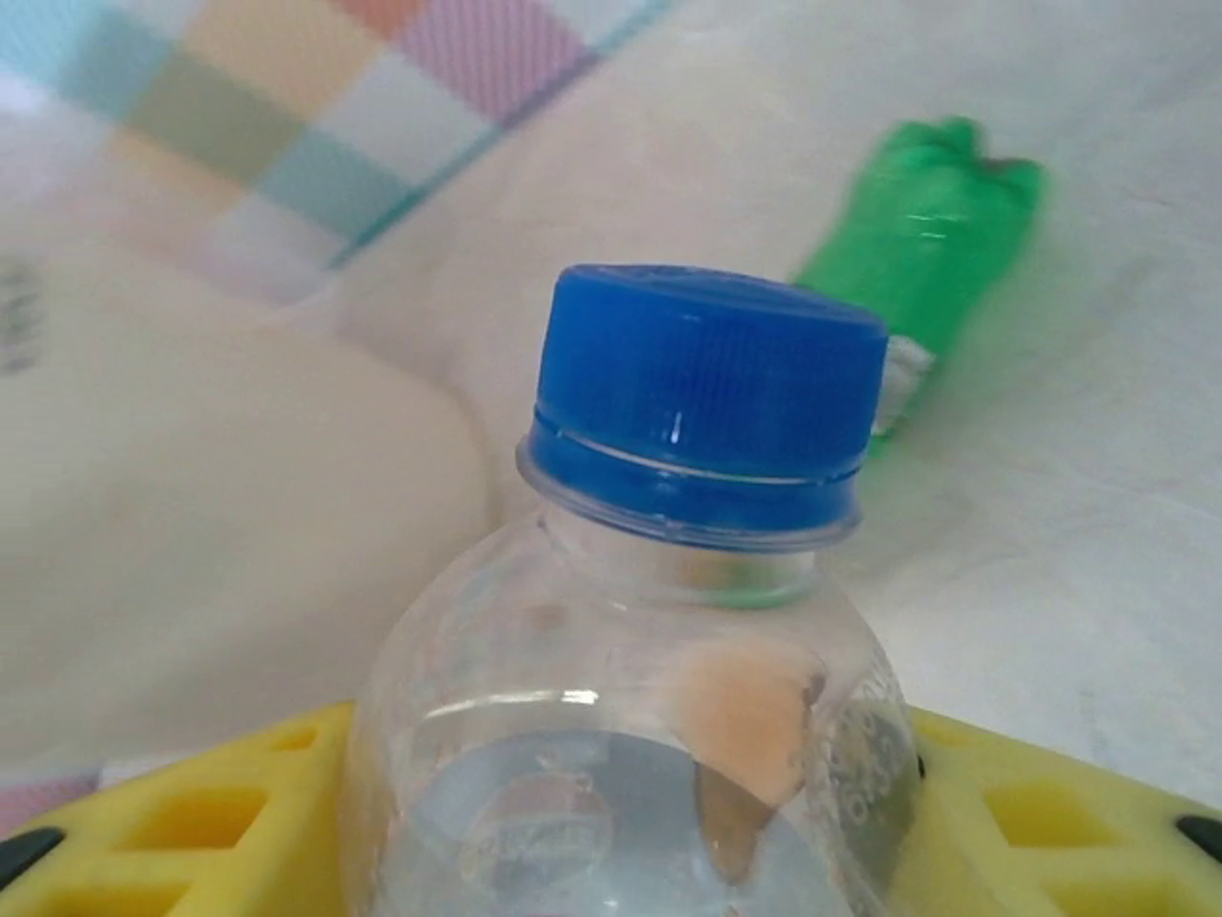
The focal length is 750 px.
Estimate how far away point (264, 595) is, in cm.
30.8
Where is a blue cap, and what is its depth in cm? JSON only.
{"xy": [707, 402], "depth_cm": 7.1}
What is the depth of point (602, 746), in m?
0.072
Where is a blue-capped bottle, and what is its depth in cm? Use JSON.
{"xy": [634, 715], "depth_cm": 7.2}
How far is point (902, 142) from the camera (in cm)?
24.9
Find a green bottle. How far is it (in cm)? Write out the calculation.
Location: (936, 220)
Opposite edges: (841, 217), (970, 309)
Span in the image = sqrt((970 - 841)^2 + (309 - 217)^2) = 158 px
Physical span ≈ 5.3 cm
Distance from the camera = focal length * physical span / span in the image = 750 * 5.3 / 158 = 25.2 cm
